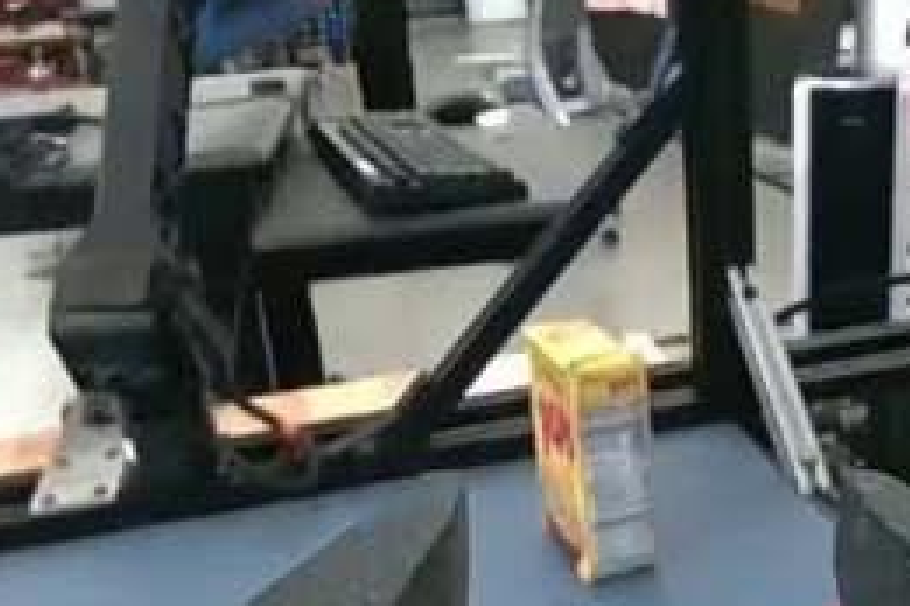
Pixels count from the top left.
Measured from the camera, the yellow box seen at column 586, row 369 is 21.9 inches away.
